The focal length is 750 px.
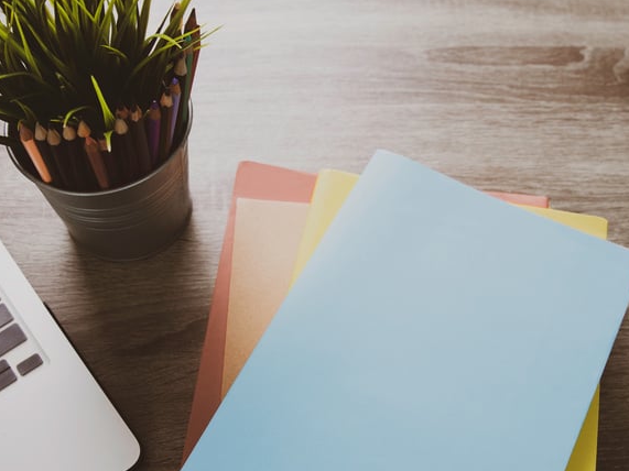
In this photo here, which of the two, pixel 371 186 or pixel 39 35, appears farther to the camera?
pixel 371 186

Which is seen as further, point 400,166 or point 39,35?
point 400,166

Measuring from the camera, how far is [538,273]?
562 millimetres

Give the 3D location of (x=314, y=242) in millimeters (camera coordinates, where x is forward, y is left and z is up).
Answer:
(593, 0, -6)

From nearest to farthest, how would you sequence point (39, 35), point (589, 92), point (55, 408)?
point (39, 35), point (55, 408), point (589, 92)

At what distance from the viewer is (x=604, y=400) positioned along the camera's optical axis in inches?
22.9

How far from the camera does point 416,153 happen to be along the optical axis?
689 millimetres

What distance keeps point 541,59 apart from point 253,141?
11.6 inches

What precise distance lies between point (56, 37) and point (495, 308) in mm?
346

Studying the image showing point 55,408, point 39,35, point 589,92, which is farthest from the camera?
point 589,92

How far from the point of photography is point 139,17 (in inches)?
19.0

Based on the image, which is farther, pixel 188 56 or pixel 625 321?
pixel 625 321

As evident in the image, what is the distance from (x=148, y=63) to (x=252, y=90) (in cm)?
25

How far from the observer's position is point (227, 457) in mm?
499

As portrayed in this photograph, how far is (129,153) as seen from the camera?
1.68 feet

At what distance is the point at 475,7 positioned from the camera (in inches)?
30.4

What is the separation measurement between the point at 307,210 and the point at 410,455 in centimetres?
22

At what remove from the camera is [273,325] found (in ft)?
1.79

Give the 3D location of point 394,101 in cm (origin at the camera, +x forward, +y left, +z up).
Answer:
(72, -8, 13)

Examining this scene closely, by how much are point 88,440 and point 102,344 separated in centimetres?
9

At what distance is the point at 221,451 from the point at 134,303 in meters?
0.17

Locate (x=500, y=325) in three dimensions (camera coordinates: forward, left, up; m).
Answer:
(0.54, -0.14, -0.07)

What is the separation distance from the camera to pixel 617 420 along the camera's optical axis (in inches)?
22.5
